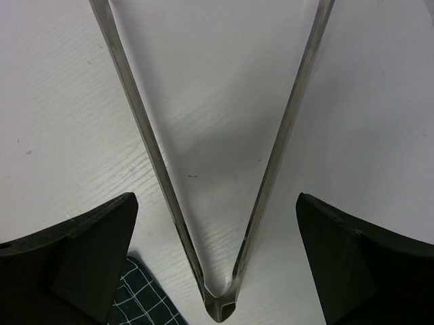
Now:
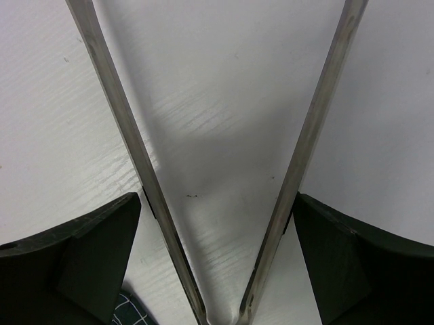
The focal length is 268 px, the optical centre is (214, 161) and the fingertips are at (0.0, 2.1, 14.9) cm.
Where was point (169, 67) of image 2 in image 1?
[174, 69]
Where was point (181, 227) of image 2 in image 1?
[183, 202]
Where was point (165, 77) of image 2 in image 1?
[170, 77]
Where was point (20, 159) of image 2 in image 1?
[47, 145]
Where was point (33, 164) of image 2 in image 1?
[59, 149]
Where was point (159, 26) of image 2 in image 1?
[166, 35]
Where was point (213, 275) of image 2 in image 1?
[210, 245]
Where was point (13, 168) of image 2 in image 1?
[41, 152]
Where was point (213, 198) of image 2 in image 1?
[211, 180]
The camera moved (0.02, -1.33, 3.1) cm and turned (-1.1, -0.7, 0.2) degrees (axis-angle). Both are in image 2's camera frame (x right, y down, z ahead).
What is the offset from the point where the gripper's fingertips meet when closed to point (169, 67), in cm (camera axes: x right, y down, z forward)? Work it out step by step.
In image 1: (174, 69)
Lens distortion: small
Corrected for the turn = (174, 69) rotated by (1.1, 0.7, -0.2) degrees = (177, 64)
Disparity in x = 177 - 169 = 8 px, too small to triangulate
Depth by eye ≈ 14.3 cm
Right of the camera = (x - centre x) * depth / focal length = (169 - 214) * 14.3 / 268 = -2.4 cm
Down from the camera = (y - centre y) * depth / focal length = (67 - 161) * 14.3 / 268 = -5.0 cm
Offset = (right, down, depth) - fingertips = (-2.4, -5.0, 14.3) - (0.0, 2.1, 14.9) = (-2.4, -7.1, -0.6) cm
Between the fingers? no
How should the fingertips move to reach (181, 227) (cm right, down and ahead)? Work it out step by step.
In image 1: (183, 202)
Lens distortion: small
Corrected for the turn = (183, 202) rotated by (1.1, 0.7, -0.2) degrees = (187, 197)
Disparity in y = 197 - 227 = -30 px
Pixels from centre = 197 - 161 = 36 px
Depth = (focal length * move down - pixels from centre * move ahead) / disparity = (268 * (-1.33) - 36 * 3.1) / (-30) = (-356.44 - 111.6) / (-30) = -468.04 / (-30) = 15.6 cm
Right of the camera = (x - centre x) * depth / focal length = (181 - 214) * 15.6 / 268 = -1.9 cm
Down from the camera = (y - centre y) * depth / focal length = (227 - 161) * 15.6 / 268 = 3.8 cm
Offset = (right, down, depth) - fingertips = (-1.9, 3.8, 15.6) - (0.0, 2.1, 14.9) = (-1.9, 1.7, 0.7) cm
Between the fingers? maybe
